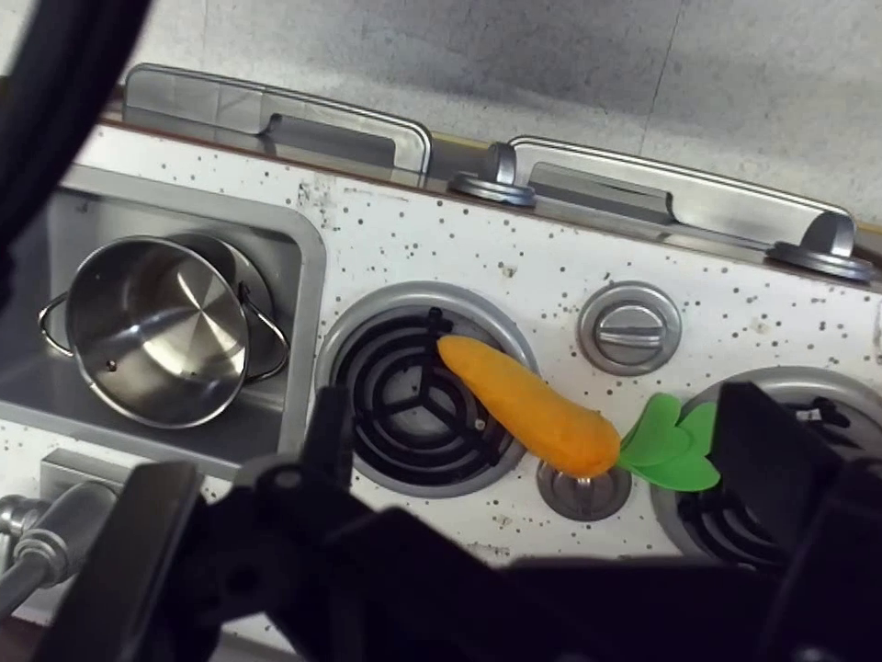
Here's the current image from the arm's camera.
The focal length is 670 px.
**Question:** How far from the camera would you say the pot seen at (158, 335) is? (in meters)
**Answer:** About 0.465 m from the camera.

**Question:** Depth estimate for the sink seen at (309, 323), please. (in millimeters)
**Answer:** Its depth is about 407 mm.

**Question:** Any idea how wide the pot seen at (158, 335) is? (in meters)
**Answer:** Around 0.124 m, I'd say.

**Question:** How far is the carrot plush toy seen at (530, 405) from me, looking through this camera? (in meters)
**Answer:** It's about 0.350 m away.

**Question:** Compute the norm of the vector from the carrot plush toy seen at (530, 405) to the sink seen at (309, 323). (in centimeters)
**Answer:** It's about 14.4 cm.

